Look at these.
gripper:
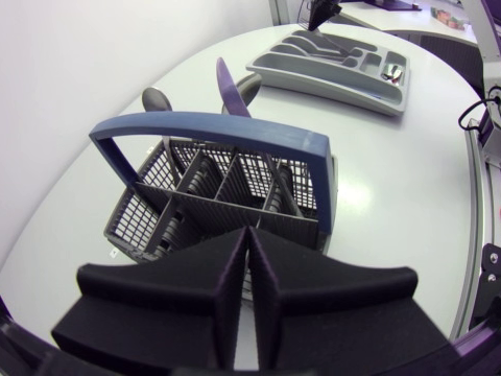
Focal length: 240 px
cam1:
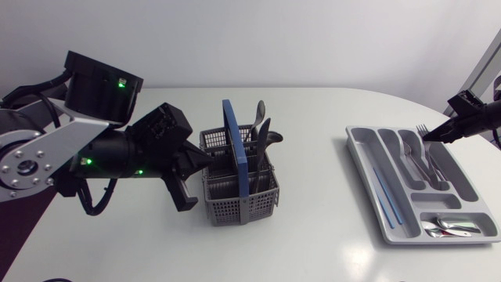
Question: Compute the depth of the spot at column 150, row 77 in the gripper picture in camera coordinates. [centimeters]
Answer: 68.6 cm

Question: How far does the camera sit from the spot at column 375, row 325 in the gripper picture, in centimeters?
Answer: 3.7 cm

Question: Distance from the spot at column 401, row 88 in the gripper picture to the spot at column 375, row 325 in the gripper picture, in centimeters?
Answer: 51.2 cm

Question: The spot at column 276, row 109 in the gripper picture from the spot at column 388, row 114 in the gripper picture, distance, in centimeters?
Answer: 23.2 cm

